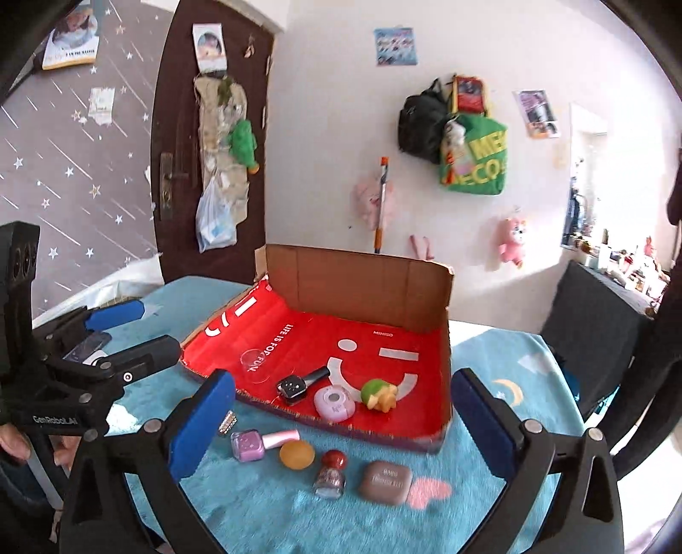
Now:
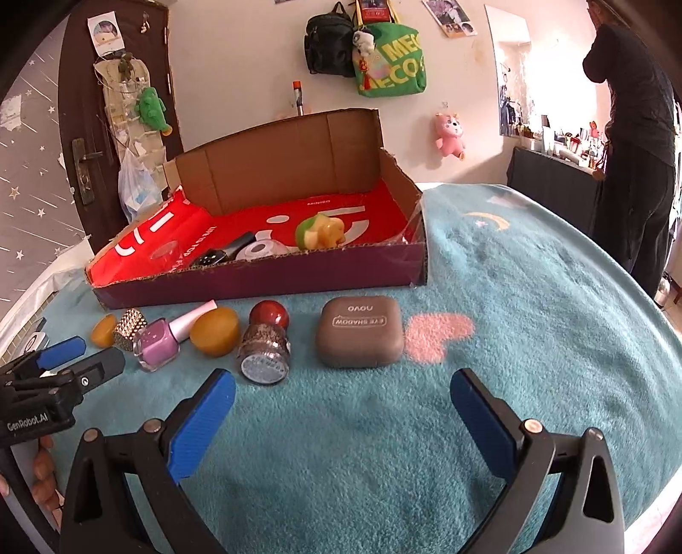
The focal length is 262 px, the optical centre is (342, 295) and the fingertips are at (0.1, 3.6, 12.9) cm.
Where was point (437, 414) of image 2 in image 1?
[409, 536]
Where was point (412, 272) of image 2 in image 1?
[430, 449]
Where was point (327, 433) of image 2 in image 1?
[353, 532]
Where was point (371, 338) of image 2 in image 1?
[390, 494]
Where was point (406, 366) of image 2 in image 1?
[404, 508]
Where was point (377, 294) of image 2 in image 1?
[403, 461]
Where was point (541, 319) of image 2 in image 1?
[497, 495]
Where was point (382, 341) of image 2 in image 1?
[395, 498]
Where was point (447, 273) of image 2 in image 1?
[453, 449]
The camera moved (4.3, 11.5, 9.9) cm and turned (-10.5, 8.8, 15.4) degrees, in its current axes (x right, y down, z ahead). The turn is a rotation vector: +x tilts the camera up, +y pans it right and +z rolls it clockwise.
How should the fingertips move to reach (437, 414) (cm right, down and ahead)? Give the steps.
In image 1: (409, 536)
Lens distortion: too large to triangulate
Depth by eye ~ 11.2 cm
Right of the camera ~ 4.6 cm
Down from the camera ~ 5.8 cm
From the fingertips = (right, down, depth) - fingertips = (4.6, 5.8, 11.2) - (0.1, 3.6, 12.9) = (4.5, 2.2, -1.7) cm
Between the fingers? maybe
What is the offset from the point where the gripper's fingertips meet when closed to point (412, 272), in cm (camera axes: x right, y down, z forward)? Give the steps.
In image 1: (430, 449)
Lens distortion: too large to triangulate
Depth by eye ~ 18.6 cm
Right of the camera = (x - centre x) * depth / focal length = (412 - 342) * 18.6 / 262 = 5.0 cm
Down from the camera = (y - centre y) * depth / focal length = (272 - 295) * 18.6 / 262 = -1.6 cm
From the fingertips = (right, down, depth) - fingertips = (5.0, -1.6, 18.6) - (0.1, 3.6, 12.9) = (4.9, -5.2, 5.7) cm
Between the fingers? no
